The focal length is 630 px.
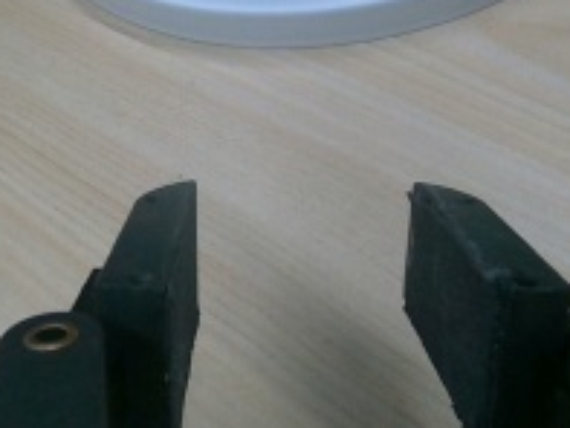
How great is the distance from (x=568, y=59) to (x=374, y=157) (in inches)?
2.17

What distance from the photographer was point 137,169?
0.513 ft

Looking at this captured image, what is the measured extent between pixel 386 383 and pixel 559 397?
55mm

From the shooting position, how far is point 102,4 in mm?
184

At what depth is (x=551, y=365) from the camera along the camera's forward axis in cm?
7.1

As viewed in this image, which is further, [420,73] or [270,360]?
[420,73]

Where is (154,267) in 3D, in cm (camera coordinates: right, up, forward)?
(-1.5, -0.6, 7.2)

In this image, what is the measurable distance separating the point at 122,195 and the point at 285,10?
0.063m

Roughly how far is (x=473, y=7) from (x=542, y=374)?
121mm

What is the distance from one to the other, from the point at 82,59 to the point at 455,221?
0.436 feet

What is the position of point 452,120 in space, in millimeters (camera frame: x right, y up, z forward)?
(40, 23, 152)

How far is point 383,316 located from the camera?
0.131m

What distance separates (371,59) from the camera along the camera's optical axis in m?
0.164

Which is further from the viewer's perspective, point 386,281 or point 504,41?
point 504,41

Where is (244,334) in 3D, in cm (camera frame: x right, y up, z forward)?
(-0.9, -2.5, 13.2)

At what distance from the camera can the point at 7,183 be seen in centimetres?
15.9

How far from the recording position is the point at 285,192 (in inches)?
5.83

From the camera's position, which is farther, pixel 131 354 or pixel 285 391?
pixel 285 391

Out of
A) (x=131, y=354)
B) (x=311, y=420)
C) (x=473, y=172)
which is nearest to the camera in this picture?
(x=131, y=354)

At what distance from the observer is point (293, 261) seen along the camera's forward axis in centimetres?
13.9

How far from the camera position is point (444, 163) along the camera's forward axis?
14.7cm

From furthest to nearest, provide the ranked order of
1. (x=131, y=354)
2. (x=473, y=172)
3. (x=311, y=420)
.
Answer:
(x=473, y=172)
(x=311, y=420)
(x=131, y=354)
